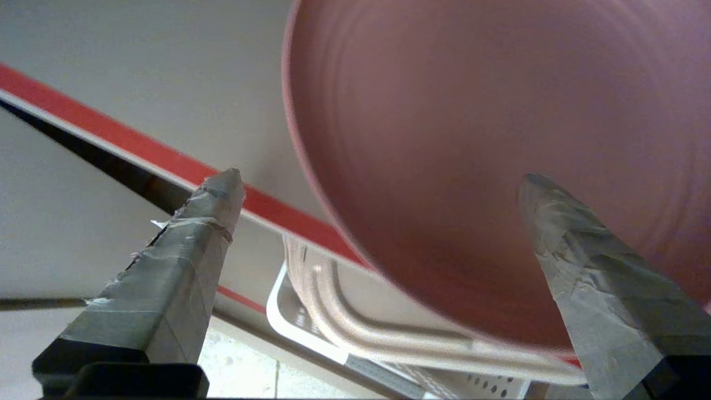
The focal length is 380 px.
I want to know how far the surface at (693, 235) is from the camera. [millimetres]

151 millimeters.

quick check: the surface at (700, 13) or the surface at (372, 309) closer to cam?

The surface at (700, 13).

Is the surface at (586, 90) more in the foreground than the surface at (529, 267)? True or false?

False.

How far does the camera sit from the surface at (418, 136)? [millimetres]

156 millimeters.

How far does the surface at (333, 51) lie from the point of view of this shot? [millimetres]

148 millimeters.

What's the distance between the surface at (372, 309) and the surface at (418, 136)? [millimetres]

126 millimeters.

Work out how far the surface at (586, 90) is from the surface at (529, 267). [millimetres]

88 millimeters.

